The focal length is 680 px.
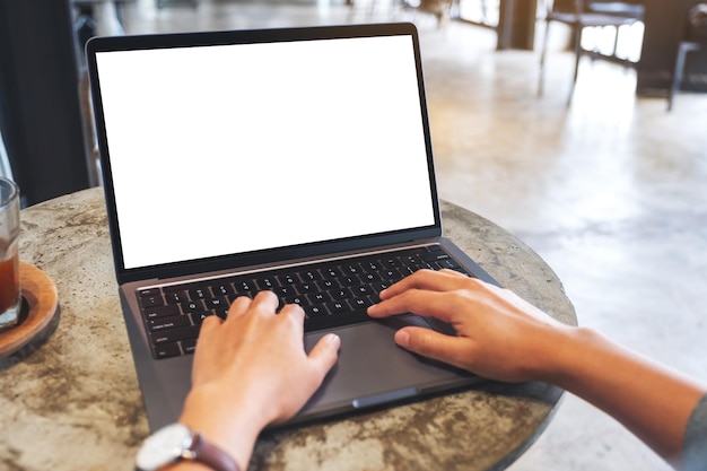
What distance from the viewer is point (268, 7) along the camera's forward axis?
9.15 m

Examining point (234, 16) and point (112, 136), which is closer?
point (112, 136)

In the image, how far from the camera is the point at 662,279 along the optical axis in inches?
91.9

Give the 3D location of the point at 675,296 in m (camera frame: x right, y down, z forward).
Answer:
(1.05, 0.20, 2.23)

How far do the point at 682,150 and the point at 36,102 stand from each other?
3.10 m

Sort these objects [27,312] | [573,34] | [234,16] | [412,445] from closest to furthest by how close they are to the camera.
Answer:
[412,445] < [27,312] < [573,34] < [234,16]

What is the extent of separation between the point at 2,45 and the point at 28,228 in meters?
1.16

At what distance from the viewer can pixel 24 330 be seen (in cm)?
71

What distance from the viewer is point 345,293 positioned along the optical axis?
78 centimetres

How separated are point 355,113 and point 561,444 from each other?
3.51 ft

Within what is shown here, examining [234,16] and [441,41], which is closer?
[441,41]

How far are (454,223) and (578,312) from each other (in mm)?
1200

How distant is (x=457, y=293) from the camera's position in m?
0.71

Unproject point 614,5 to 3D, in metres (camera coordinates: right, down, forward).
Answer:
(1.83, -1.62, 4.79)

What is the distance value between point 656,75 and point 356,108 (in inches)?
174

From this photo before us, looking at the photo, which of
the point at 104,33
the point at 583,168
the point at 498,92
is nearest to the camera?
the point at 583,168

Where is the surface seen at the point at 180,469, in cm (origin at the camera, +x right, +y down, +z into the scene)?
(-13, 17, 51)

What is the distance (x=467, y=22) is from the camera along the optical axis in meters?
7.92

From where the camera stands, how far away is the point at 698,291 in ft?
7.38

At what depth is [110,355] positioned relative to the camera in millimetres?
717

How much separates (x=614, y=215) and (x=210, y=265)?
2375mm

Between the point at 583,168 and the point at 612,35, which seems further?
the point at 612,35

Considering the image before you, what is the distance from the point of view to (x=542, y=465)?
153 centimetres
